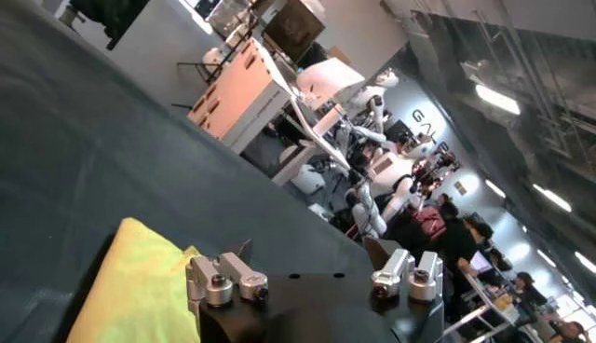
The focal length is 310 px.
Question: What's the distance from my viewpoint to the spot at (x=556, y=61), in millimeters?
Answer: That's 4105 mm.

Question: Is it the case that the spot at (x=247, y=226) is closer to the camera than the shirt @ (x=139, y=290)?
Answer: no

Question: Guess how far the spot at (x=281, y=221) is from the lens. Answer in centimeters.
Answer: It's about 63.1 cm away.

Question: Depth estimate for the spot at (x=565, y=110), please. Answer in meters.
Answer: 4.475 m from the camera.

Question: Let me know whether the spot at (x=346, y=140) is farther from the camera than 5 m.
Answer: no

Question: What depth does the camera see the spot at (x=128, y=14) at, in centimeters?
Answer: Roughly 167.1 cm from the viewpoint.

